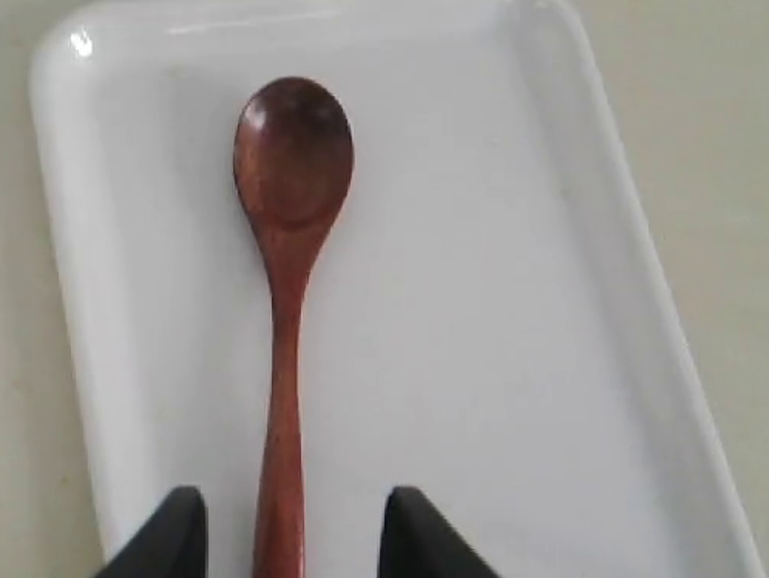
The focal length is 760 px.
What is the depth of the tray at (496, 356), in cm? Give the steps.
True size ≈ 20.1 cm
Edges: (82, 412), (677, 318)
Apparent size = sqrt((677 - 82)^2 + (412 - 318)^2) = 602 px
Depth = focal length * true size / apparent size = 760 * 20.1 / 602 = 25.4 cm
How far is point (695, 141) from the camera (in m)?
0.30
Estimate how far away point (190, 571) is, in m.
0.10
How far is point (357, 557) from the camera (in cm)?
23.9
